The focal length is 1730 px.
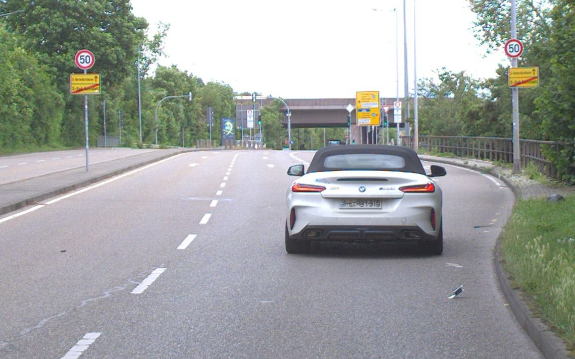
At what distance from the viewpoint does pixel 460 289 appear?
15264mm

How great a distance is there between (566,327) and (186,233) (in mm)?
10520

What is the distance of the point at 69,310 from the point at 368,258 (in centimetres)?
533

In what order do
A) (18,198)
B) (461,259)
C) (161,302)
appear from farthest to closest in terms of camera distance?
(18,198) > (461,259) > (161,302)

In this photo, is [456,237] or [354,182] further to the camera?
[456,237]

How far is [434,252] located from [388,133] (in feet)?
6.48

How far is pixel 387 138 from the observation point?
20310 millimetres

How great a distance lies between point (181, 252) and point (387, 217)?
238 centimetres

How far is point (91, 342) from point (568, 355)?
316cm

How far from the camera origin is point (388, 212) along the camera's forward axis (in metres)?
19.2

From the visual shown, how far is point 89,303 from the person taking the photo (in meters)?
13.8

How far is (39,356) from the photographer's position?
10.9 meters

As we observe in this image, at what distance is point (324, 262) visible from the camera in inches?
696

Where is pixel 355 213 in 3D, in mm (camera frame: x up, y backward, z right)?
(-370, -19177, 755)

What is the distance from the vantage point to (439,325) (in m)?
12.6

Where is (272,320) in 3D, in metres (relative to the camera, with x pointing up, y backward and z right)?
(-1.04, -12.83, -0.11)

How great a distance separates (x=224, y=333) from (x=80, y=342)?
3.56 feet

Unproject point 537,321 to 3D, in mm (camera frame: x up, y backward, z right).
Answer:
(-1047, -12825, 1851)

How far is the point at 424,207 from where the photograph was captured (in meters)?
19.2

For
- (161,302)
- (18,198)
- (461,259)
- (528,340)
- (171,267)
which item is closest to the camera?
(528,340)

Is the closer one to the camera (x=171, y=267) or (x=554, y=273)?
(x=554, y=273)

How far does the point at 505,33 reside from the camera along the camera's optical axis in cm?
6408

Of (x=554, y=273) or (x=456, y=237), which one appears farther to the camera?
(x=456, y=237)
